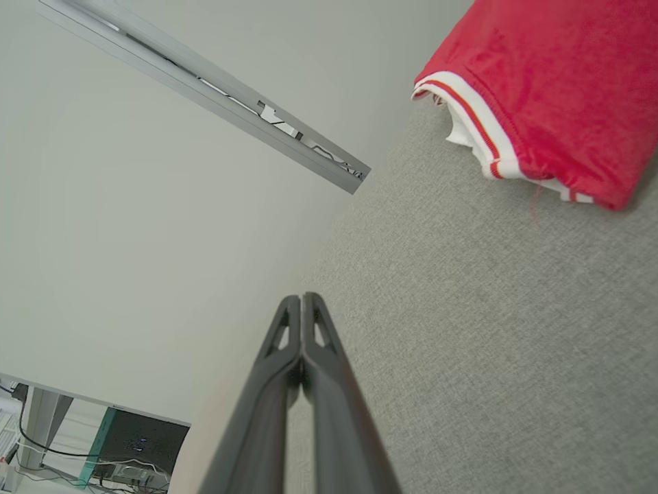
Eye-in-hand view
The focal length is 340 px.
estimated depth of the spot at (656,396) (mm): 114
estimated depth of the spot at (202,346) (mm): 829
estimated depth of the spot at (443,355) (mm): 187
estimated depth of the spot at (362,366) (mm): 236
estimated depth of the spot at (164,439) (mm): 1269
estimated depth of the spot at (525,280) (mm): 169
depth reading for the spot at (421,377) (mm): 192
